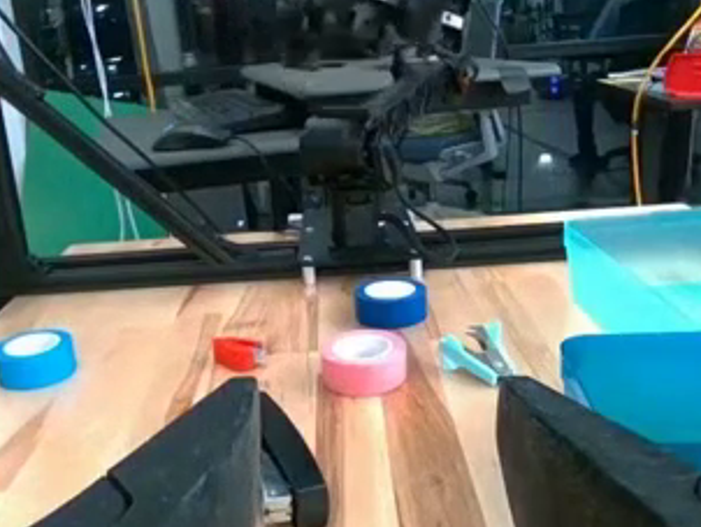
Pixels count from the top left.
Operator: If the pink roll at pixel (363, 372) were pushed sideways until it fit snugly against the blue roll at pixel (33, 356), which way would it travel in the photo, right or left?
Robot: left
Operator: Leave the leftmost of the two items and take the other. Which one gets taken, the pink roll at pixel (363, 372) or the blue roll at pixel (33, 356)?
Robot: the pink roll
